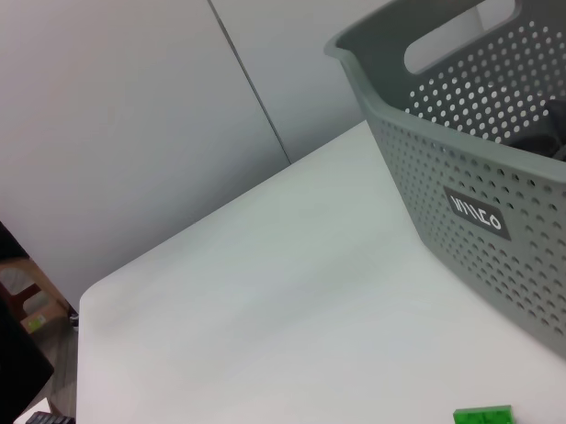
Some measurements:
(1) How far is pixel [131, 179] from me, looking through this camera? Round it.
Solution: 77 centimeters
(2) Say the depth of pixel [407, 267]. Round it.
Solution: 48 centimeters
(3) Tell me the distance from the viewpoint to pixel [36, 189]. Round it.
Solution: 75 centimeters
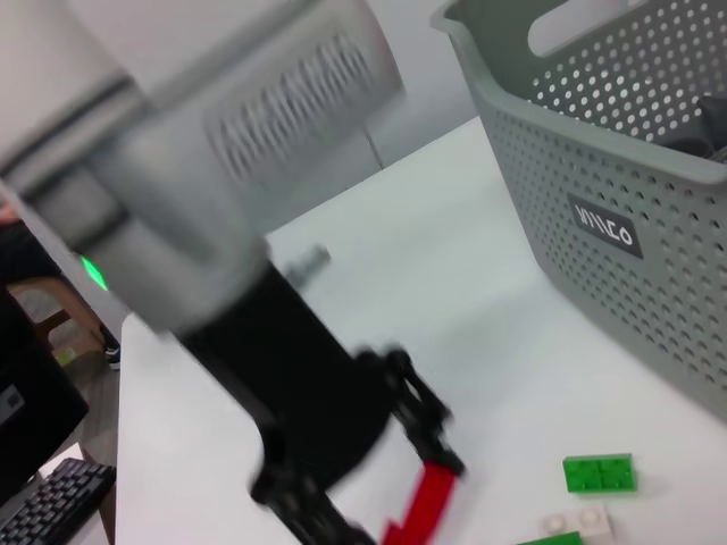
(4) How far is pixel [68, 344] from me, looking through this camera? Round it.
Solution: 264 centimeters
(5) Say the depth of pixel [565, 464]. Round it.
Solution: 35 centimeters
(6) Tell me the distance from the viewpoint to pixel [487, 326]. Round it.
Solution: 48 centimeters
